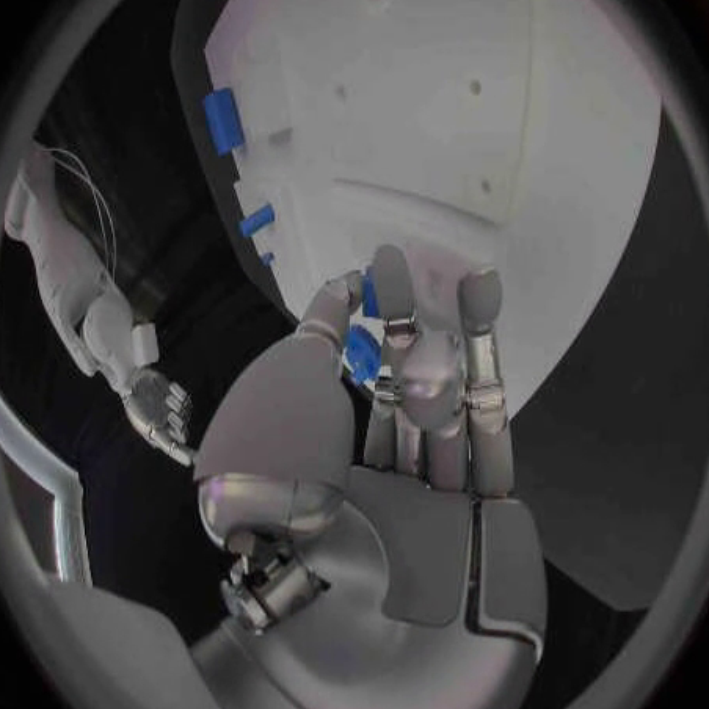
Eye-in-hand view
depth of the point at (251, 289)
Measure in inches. 49.0
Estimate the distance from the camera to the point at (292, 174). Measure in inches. 6.1
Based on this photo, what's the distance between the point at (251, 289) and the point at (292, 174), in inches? 49.5
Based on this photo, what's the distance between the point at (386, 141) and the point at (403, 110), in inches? 0.7
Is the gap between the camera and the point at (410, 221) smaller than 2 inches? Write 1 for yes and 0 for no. 0
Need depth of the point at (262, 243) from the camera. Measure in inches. 10.7
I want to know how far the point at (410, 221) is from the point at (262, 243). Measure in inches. 9.4
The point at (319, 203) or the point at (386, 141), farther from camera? point at (319, 203)
